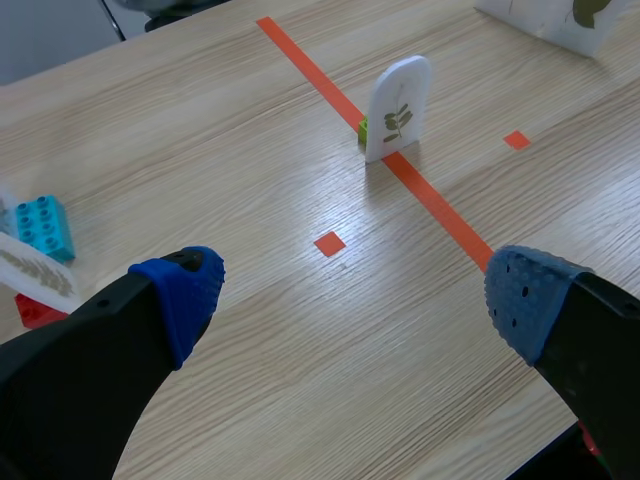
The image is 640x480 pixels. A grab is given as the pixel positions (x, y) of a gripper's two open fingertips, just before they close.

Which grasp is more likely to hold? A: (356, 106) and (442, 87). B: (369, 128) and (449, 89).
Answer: A

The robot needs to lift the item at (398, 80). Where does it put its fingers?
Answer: [[361, 86], [436, 104]]

